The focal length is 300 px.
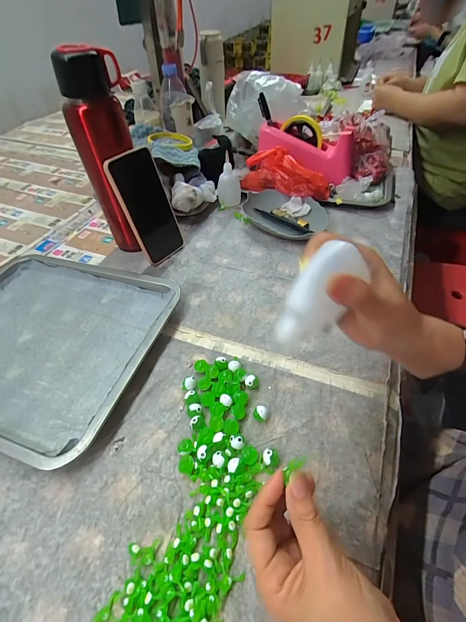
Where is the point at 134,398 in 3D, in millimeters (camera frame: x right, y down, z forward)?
(-111, 99, 339)

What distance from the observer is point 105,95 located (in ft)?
1.273

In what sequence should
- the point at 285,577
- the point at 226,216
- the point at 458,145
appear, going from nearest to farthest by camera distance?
the point at 285,577, the point at 226,216, the point at 458,145

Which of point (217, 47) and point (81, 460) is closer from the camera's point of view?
point (81, 460)

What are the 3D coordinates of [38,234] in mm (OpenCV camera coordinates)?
(-375, -148, 580)

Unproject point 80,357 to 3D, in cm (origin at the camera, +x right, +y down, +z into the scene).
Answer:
(-19.3, 5.9, 38.1)

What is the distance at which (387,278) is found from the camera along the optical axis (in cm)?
22.2

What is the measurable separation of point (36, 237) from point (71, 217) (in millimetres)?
80

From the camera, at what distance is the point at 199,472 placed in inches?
10.95

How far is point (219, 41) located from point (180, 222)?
1.868ft

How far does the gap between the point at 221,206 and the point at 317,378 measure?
16.12 inches

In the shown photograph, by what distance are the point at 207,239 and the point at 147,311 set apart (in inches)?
7.43

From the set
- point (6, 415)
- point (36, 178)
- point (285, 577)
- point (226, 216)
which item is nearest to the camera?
point (285, 577)

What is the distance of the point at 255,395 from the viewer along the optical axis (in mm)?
333

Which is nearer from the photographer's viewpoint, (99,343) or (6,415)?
(6,415)

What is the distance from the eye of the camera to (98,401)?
33.6 centimetres

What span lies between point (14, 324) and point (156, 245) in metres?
0.297

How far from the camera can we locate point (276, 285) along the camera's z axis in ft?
1.476

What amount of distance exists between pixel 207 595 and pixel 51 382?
27.0 centimetres

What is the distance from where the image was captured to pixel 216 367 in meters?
0.350

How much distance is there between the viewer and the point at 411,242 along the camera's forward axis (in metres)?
0.507

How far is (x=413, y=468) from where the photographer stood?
384mm

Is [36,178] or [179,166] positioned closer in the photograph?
[179,166]
